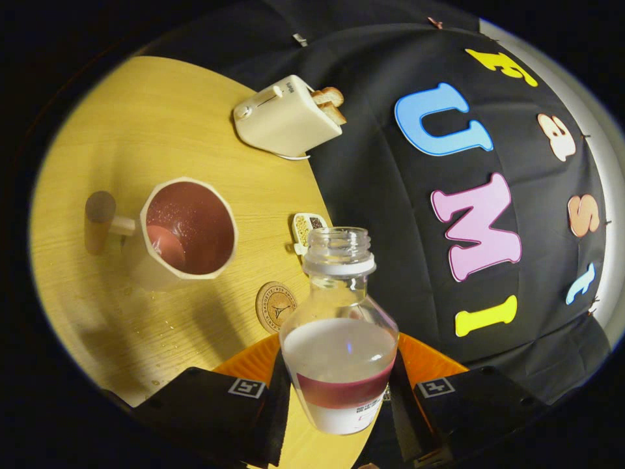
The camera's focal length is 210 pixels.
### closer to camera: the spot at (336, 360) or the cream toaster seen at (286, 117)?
the spot at (336, 360)

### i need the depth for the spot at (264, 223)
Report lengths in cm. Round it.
~38cm

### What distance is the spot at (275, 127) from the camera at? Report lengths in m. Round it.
~0.35m

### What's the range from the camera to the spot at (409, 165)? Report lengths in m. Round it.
~0.60m

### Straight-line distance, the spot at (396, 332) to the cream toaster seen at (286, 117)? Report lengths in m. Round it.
~0.39m

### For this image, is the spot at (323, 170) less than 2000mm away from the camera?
yep

